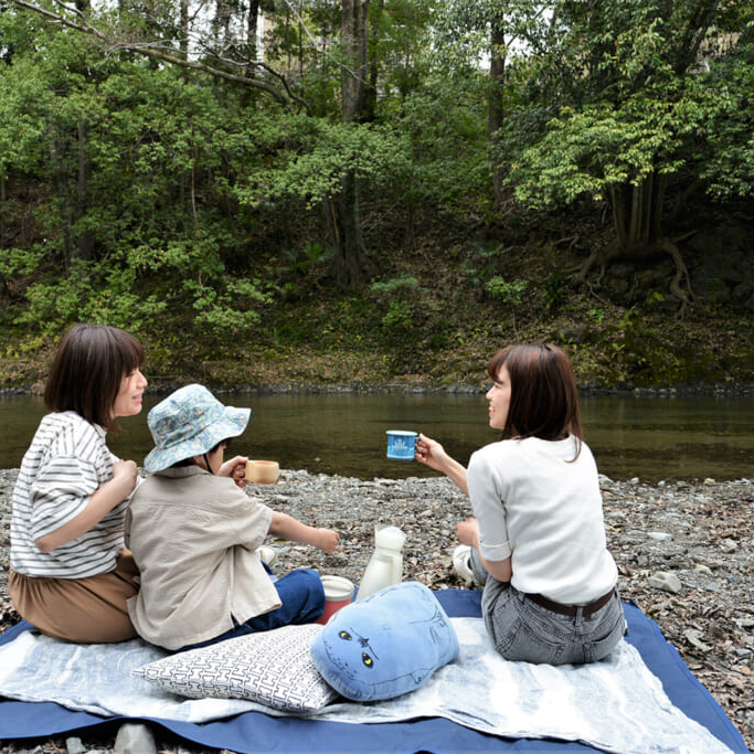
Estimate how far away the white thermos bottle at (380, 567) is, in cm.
327.5
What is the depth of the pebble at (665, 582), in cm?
393.8
